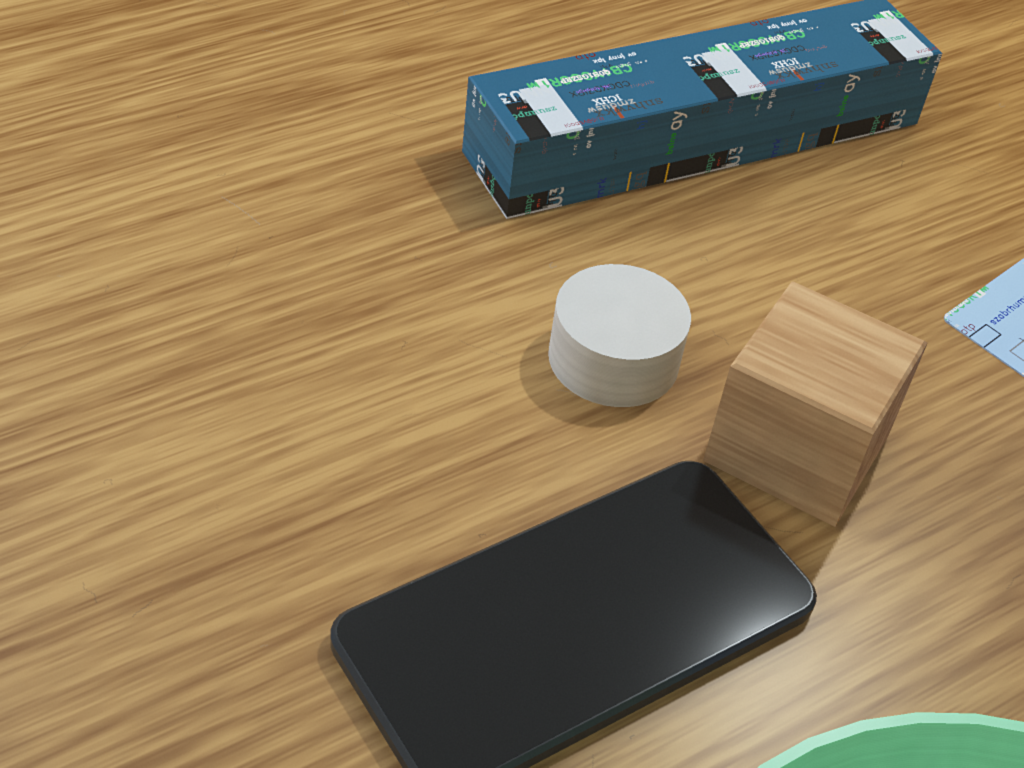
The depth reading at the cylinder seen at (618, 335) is fifty-two centimetres.
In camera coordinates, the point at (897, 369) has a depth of forty-eight centimetres.
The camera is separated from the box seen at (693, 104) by fifty-nine centimetres.
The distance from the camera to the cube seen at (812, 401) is forty-seven centimetres.
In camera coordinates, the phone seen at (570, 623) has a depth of forty-five centimetres.
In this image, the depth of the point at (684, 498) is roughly forty-nine centimetres.
